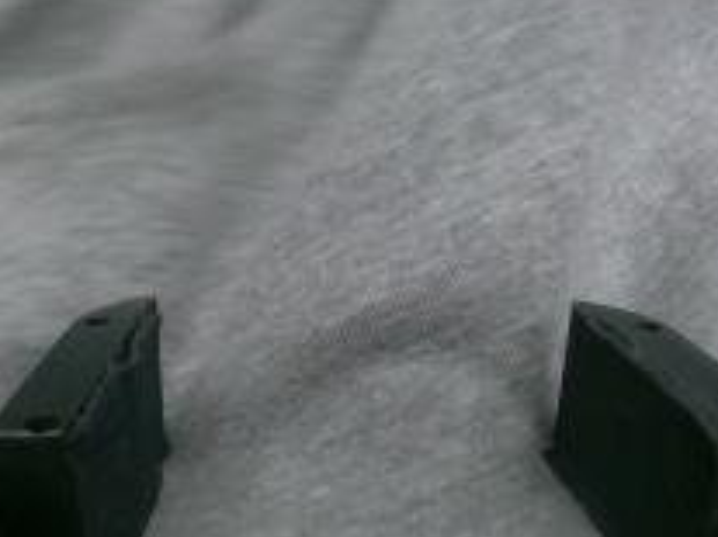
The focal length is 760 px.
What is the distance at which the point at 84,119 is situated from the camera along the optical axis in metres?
0.13

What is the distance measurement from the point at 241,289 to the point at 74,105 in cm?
5.2

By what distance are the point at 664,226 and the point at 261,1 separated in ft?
0.30

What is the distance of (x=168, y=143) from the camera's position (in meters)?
0.12

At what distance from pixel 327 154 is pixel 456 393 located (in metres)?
0.05

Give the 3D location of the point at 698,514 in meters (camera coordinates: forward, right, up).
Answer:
(0.072, 0.032, -0.023)

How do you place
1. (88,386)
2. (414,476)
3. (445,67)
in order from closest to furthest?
(88,386)
(414,476)
(445,67)

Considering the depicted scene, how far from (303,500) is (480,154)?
0.06m

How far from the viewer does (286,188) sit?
11.9 centimetres

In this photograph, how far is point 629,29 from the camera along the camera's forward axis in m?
0.16

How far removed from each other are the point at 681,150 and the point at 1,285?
111 millimetres

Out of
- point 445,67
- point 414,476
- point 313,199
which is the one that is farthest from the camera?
point 445,67

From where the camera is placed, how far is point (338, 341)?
0.324 feet

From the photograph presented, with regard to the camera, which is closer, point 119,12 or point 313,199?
point 313,199

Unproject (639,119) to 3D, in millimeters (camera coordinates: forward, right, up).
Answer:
(139, 49, 26)

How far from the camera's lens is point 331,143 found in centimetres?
12.6

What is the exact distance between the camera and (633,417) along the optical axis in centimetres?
8.3

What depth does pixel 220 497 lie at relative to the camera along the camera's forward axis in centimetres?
8.8

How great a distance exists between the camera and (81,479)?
6.5cm

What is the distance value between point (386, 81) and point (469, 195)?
34mm

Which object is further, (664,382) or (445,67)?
(445,67)

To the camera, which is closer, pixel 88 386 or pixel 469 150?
pixel 88 386

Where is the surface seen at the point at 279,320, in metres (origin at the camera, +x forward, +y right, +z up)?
(0.100, -0.011, -0.007)
